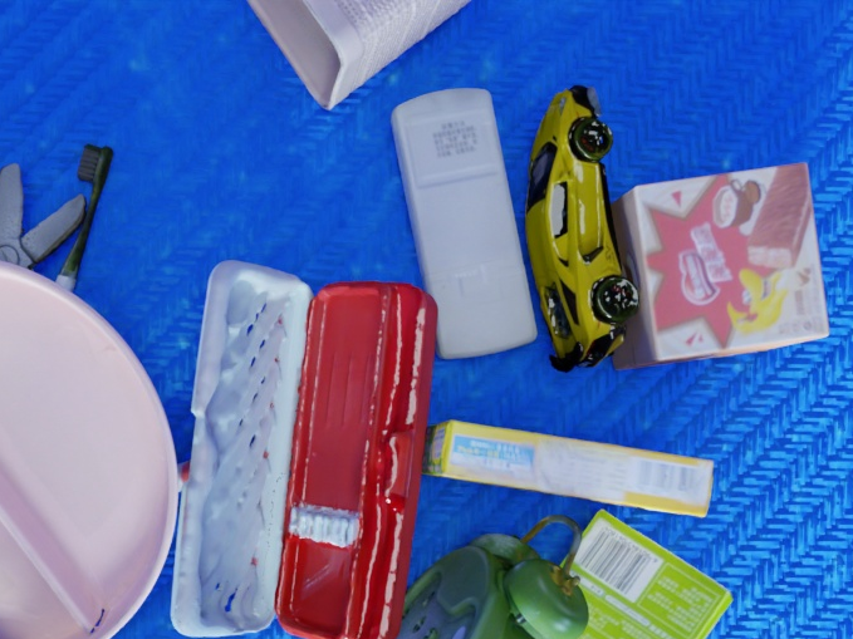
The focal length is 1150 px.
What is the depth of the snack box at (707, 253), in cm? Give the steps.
Opposite edges: (614, 354), (828, 324)
Real span ≈ 11.9 cm
Apparent span = sqrt((828 - 614)^2 + (354 - 324)^2) = 216 px
Depth = focal length * real span / apparent span = 1150 * 11.9 / 216 = 63.4 cm
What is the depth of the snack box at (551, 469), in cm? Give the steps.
Opposite edges: (427, 445), (711, 489)
Real span ≈ 15.5 cm
Apparent span = sqrt((711 - 427)^2 + (489 - 445)^2) = 287 px
Depth = focal length * real span / apparent span = 1150 * 15.5 / 287 = 62.1 cm
